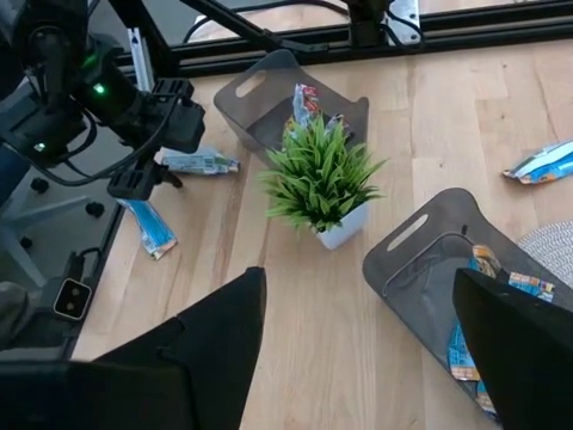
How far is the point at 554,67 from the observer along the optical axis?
1.717 feet

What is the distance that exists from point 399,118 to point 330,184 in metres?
0.239

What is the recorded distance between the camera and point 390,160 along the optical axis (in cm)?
52.0

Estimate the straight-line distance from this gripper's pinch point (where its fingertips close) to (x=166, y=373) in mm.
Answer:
65

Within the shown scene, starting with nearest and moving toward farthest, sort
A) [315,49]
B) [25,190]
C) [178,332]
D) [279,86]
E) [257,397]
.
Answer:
[178,332] → [257,397] → [279,86] → [315,49] → [25,190]

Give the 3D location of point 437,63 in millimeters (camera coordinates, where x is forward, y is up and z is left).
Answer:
(585, 237, -237)

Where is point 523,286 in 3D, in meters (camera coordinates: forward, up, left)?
(0.358, -0.070, -0.234)

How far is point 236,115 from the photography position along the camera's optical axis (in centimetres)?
58.4

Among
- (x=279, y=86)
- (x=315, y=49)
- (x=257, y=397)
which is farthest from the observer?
(x=315, y=49)

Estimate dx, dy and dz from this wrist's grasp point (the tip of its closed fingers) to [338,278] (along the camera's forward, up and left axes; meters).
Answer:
(0.348, -0.057, -0.041)

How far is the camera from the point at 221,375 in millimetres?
73

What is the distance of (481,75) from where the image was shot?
0.551 metres

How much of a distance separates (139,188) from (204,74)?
31.1 centimetres

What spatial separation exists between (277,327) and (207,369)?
1.289ft

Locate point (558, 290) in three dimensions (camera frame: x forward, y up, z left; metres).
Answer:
(0.332, -0.070, -0.251)

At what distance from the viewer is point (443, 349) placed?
380 mm

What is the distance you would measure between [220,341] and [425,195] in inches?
17.85

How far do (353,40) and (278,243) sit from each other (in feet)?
1.174

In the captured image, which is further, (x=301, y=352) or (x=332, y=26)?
(x=332, y=26)

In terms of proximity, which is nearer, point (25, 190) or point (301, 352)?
point (301, 352)

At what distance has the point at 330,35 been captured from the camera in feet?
2.155

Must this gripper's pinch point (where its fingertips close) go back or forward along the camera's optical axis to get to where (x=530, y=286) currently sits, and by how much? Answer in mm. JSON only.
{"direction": "forward", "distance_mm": 245}

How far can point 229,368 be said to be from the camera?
77 mm

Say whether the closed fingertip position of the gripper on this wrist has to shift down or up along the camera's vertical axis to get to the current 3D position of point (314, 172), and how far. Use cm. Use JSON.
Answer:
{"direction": "up", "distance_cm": 6.2}

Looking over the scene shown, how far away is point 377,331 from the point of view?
0.413 metres

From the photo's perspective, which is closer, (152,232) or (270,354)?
(270,354)

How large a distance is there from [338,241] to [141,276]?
0.267m
